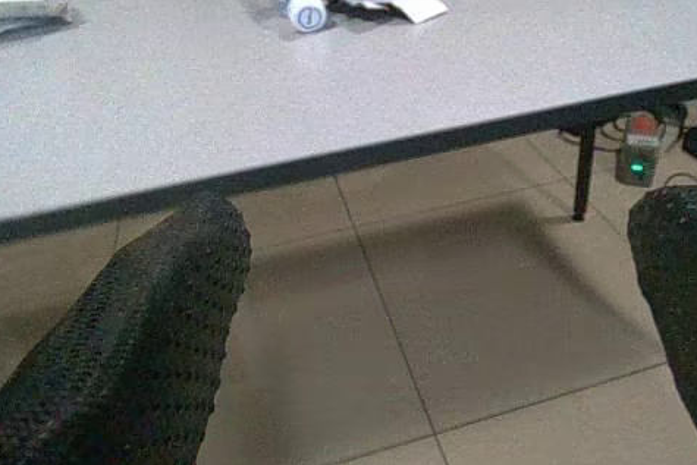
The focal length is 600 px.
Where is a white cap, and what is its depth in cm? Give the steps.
Position in the image: (304, 8)
Edge pixels: (288, 11), (326, 11)
Size in pixels = 326 − 288 = 38 px
Physical size ≈ 3.2 cm
Depth = focal length × physical size ÷ size in pixels = 600 × 3.2 ÷ 38 = 50.5 cm
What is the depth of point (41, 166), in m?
0.360
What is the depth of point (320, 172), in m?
0.357
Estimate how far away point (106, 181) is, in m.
0.342
